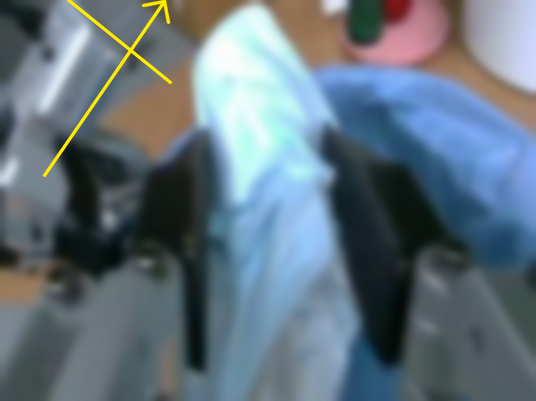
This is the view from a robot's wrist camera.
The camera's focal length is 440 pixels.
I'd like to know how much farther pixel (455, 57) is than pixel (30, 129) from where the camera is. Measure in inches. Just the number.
26.9
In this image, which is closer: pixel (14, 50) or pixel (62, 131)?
pixel (62, 131)
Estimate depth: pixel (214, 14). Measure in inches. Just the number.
38.6
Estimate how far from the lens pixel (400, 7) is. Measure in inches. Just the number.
35.3
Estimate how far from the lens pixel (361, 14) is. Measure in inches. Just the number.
34.2
